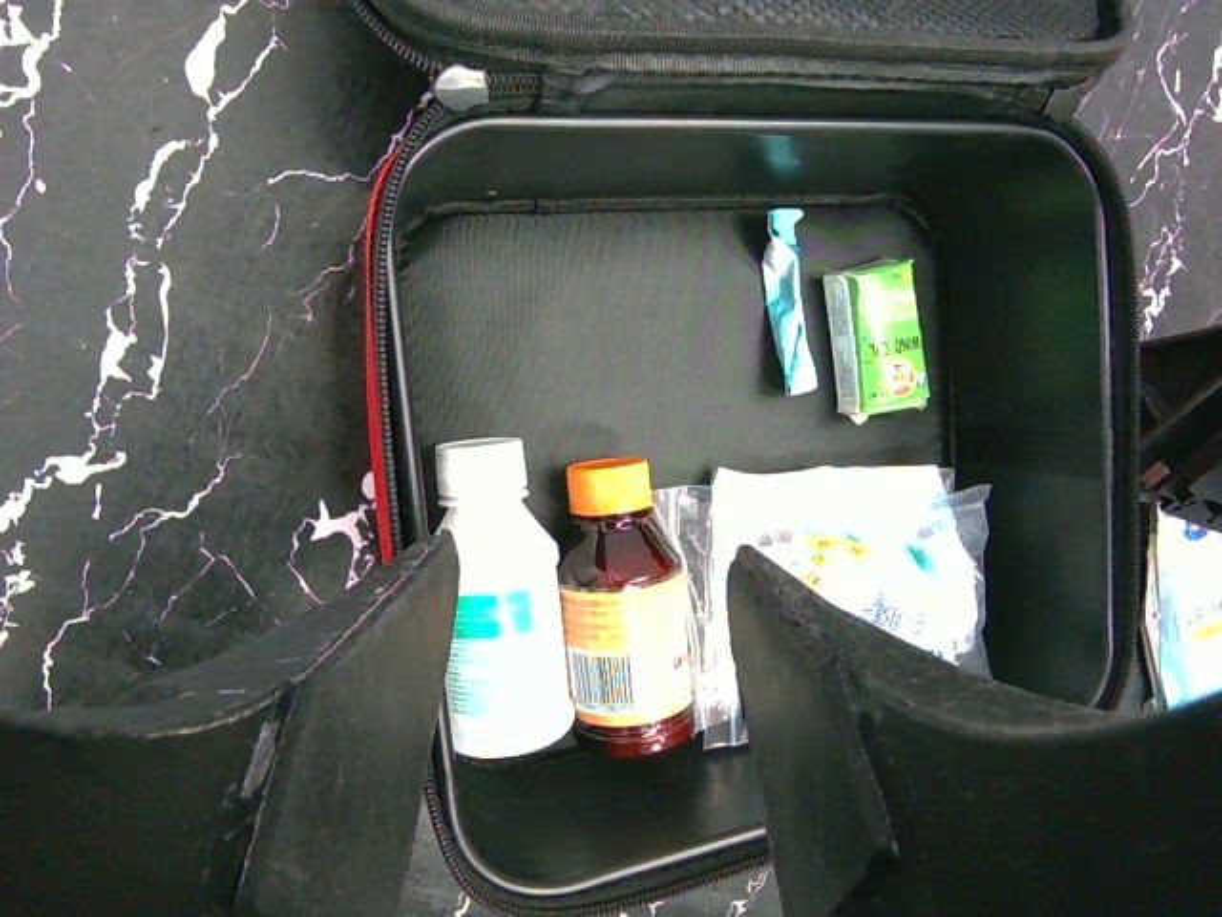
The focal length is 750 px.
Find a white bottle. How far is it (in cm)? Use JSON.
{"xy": [506, 677], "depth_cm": 23.5}
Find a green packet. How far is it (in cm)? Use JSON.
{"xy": [871, 297], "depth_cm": 28.9}
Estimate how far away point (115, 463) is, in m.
0.242
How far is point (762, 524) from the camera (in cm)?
27.7
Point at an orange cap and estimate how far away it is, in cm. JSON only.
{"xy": [604, 486], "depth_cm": 25.0}
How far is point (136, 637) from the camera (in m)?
0.248
